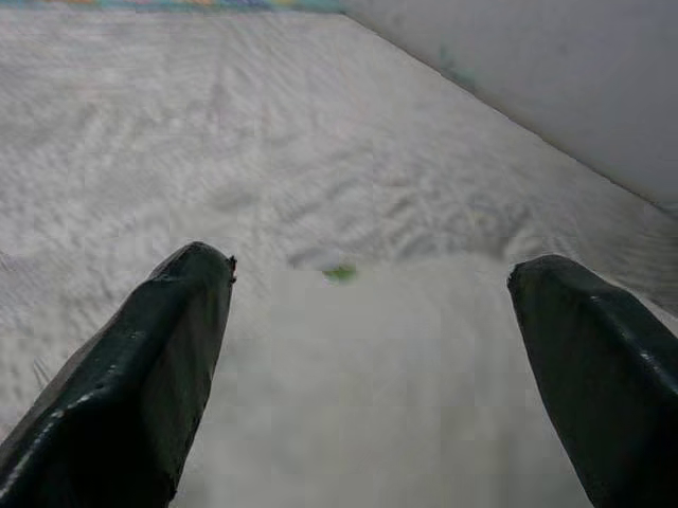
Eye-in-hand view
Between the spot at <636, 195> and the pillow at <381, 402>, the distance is 1.168 meters.
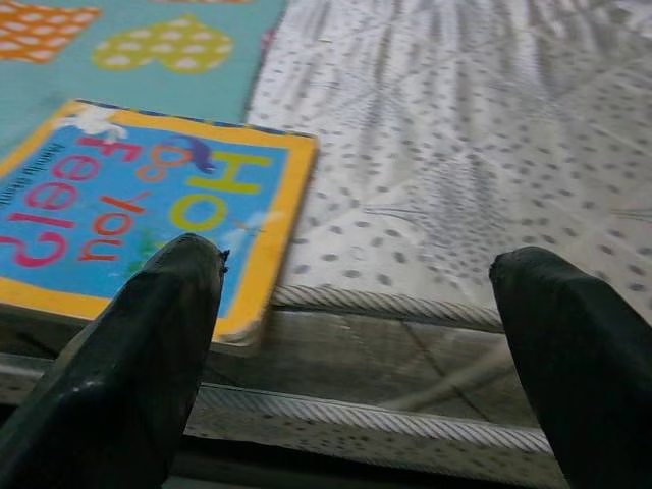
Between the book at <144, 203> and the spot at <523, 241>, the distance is 0.224 meters.
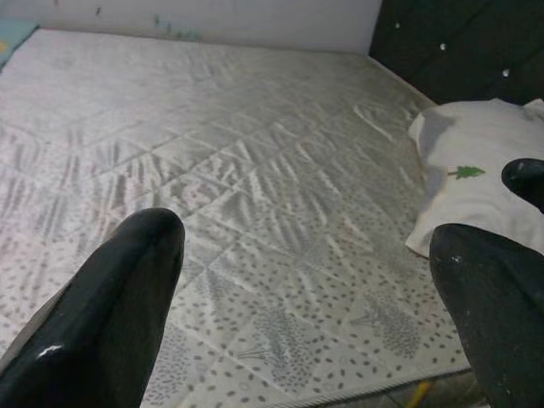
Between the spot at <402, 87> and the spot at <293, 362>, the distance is 1.162 meters.
